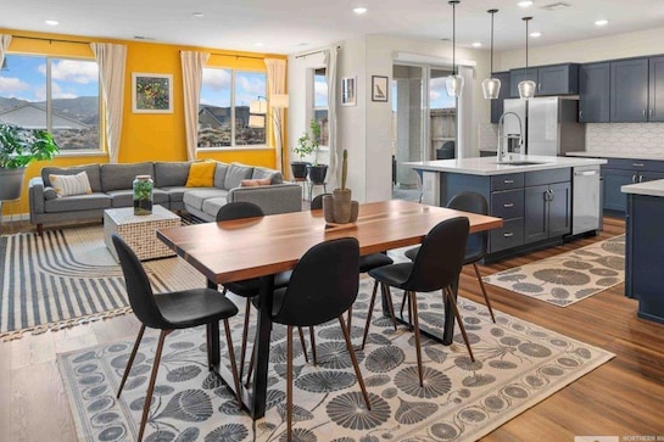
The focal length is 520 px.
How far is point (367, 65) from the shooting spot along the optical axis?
7676mm

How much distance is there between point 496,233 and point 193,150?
210 inches

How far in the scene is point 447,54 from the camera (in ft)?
28.5

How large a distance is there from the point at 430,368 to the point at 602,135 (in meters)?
6.93

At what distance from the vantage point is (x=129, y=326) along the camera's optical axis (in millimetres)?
3446

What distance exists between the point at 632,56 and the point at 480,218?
6.22m

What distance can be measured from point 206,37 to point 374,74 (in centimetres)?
260

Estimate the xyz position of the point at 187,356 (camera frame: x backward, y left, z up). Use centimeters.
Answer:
(-300, 85, -79)

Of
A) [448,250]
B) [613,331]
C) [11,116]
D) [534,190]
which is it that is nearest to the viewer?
[448,250]

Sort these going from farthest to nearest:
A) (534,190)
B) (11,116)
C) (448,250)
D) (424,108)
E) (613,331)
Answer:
(424,108), (11,116), (534,190), (613,331), (448,250)

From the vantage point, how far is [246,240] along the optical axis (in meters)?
2.60

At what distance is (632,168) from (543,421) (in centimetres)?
621

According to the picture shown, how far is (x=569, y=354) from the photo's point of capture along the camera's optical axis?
10.0 ft

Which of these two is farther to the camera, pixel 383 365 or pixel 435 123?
pixel 435 123

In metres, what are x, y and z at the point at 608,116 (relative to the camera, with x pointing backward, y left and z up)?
(-7.88, -4.12, 1.57)

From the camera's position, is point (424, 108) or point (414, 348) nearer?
point (414, 348)

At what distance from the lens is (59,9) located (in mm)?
5812

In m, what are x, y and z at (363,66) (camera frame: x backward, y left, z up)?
(-7.69, -0.47, 2.30)

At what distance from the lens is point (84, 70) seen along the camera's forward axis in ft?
25.1

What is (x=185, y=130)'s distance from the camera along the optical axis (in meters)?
8.44

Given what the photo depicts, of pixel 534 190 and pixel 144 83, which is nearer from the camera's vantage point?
pixel 534 190

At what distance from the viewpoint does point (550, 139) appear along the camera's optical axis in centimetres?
804

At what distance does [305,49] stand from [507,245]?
5373 millimetres
